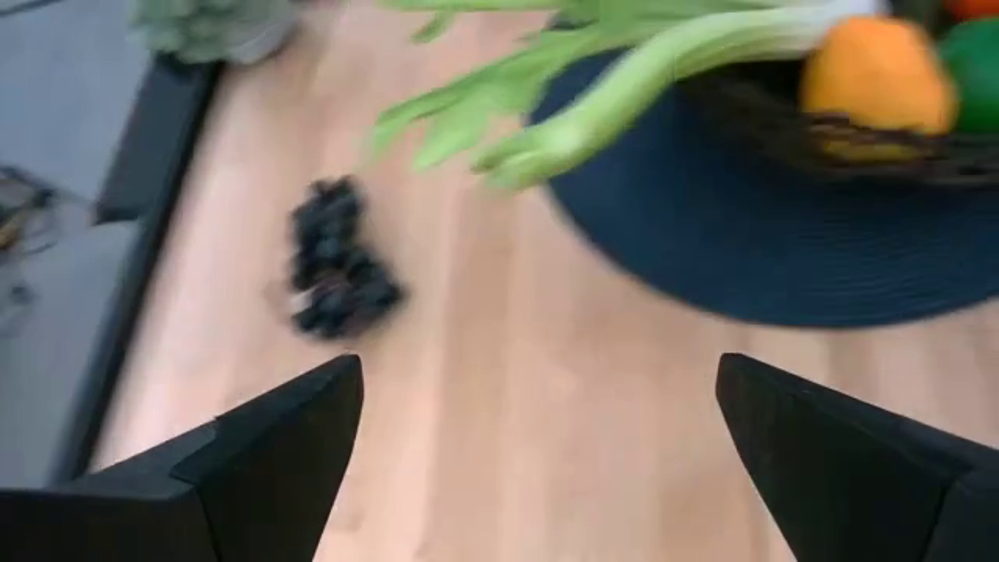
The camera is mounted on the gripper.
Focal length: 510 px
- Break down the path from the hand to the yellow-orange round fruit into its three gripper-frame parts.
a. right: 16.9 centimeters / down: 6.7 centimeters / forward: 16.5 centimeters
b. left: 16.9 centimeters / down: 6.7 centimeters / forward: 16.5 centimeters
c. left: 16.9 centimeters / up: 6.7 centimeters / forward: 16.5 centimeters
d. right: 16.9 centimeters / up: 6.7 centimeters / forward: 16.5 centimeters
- d
